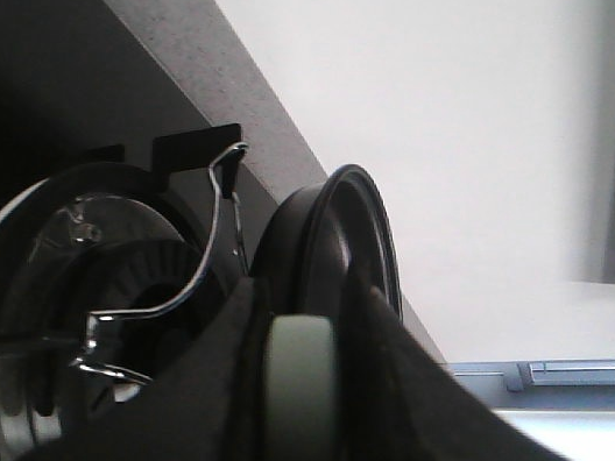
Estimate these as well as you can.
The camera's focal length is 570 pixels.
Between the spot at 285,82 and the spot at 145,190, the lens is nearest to the spot at 145,190.
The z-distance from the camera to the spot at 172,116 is 13.4 inches.
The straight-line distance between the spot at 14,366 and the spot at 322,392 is 5.9 inches.
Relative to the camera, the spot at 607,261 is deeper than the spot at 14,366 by 20.7 inches.
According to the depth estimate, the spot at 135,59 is 12.2 inches from the camera.
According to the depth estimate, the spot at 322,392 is 3.8 inches from the camera.
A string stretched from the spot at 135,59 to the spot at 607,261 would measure 25.4 inches.
